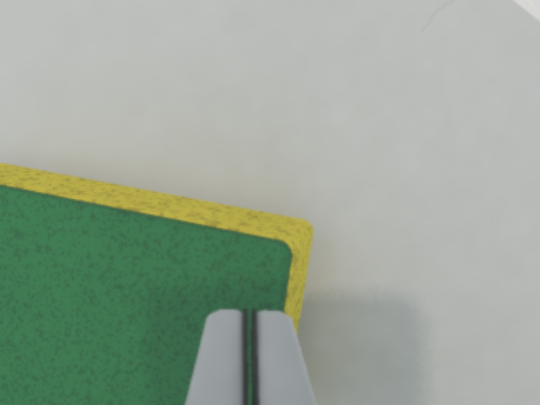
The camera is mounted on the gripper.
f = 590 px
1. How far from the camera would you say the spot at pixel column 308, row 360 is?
18 cm.
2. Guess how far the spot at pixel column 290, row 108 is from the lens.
17 cm.
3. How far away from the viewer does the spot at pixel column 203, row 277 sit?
14 cm.
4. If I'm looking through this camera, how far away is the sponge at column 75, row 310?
15 cm.
